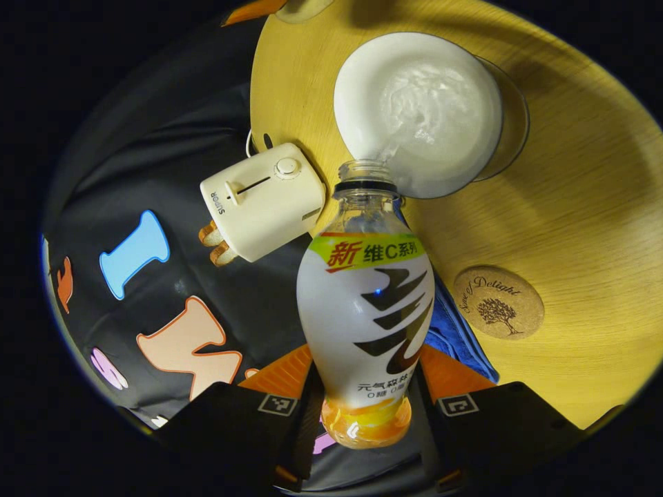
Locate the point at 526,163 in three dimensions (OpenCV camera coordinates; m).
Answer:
(0.097, -0.051, 0.072)

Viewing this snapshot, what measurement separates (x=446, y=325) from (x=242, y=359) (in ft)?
1.65

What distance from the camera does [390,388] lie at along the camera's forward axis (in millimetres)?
81

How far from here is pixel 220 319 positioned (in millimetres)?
496

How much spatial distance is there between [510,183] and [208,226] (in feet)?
1.30

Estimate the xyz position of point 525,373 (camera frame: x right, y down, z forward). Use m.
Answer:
(0.226, 0.176, 0.145)

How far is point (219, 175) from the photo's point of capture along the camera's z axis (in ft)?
0.86

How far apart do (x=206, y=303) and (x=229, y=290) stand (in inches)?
3.13

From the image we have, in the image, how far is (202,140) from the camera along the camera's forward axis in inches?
23.31

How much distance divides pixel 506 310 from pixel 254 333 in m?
0.54

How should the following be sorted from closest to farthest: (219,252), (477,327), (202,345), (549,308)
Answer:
(549,308) → (477,327) → (219,252) → (202,345)

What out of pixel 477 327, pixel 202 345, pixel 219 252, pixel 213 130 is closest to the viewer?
pixel 477 327

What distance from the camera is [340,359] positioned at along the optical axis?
7.9 centimetres

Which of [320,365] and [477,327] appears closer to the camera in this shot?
[320,365]

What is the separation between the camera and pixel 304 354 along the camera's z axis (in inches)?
4.42

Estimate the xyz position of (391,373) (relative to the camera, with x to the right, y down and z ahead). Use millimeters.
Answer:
(24, 61, 78)

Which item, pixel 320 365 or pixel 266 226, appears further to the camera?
pixel 266 226

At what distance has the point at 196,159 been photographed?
1.885 feet

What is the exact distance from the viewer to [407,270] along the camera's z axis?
0.07 m

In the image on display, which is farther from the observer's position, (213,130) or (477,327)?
(213,130)

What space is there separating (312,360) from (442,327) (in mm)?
175

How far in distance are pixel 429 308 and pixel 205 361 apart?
0.62 meters

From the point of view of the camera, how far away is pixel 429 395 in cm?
6.7
